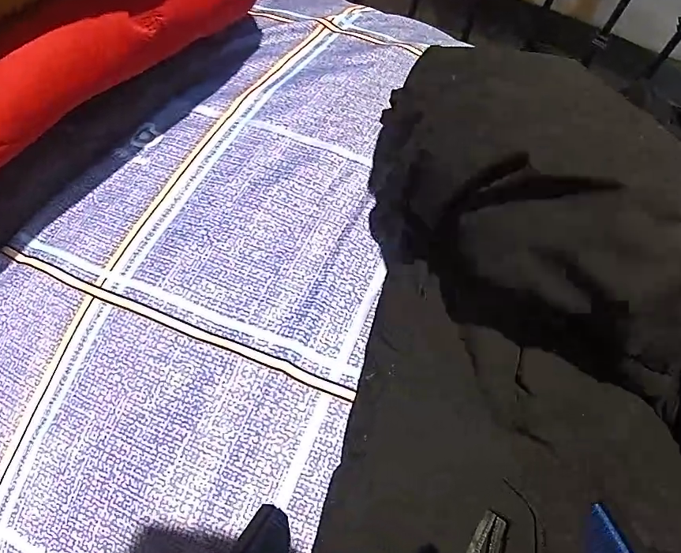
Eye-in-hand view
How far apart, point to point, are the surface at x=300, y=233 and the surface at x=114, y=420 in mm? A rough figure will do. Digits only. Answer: 163
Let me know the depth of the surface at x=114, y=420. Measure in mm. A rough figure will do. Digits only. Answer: 244
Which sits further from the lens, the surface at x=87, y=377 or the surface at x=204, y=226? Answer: surface at x=204, y=226
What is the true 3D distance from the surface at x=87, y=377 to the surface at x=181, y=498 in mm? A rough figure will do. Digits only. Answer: 93
